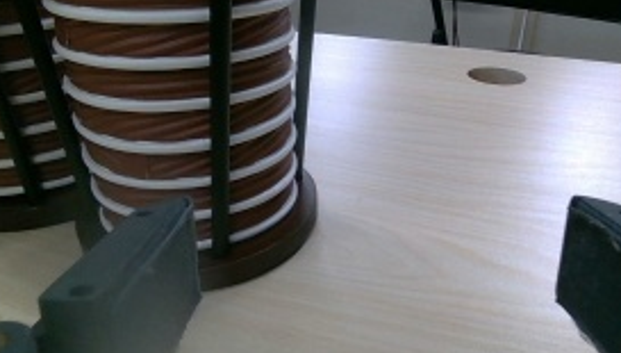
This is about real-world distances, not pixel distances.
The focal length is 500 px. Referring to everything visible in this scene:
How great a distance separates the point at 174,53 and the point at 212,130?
2.7cm

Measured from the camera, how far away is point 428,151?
0.980 ft

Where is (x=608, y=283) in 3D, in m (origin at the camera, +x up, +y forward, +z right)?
(-0.018, 0.082, 0.051)

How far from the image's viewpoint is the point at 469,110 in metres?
0.36

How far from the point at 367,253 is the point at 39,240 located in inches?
5.79

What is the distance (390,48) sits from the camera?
49.9cm

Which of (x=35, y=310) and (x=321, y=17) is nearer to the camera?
(x=35, y=310)

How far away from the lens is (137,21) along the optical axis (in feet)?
0.50

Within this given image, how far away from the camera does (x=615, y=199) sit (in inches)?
9.82

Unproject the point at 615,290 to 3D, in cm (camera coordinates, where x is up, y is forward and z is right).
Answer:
(-1.9, 8.0, 5.2)

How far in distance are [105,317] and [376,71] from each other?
0.40 m

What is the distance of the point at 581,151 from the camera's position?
29.9cm

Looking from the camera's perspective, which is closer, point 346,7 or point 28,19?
point 28,19

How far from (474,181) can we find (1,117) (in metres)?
0.23

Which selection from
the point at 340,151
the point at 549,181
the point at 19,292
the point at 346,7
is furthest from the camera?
the point at 346,7

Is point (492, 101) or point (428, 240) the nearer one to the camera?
point (428, 240)

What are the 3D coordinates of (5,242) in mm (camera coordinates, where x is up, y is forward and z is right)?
(-30, 226, -136)

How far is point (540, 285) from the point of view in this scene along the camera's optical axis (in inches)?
7.59

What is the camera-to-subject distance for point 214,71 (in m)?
0.16

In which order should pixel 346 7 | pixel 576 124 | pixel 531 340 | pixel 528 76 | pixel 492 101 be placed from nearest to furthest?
pixel 531 340 < pixel 576 124 < pixel 492 101 < pixel 528 76 < pixel 346 7

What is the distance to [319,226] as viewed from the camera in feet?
0.76

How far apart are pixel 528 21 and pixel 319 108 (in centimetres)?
130.8

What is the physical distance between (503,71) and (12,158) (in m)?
0.38
